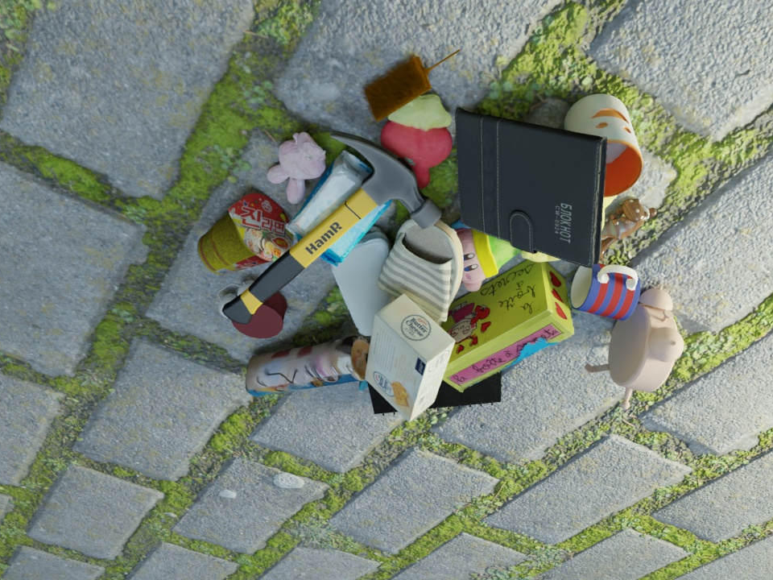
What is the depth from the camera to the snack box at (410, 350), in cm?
108.1
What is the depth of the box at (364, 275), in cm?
112.7
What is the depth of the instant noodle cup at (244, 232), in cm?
104.7
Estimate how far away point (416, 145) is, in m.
0.915
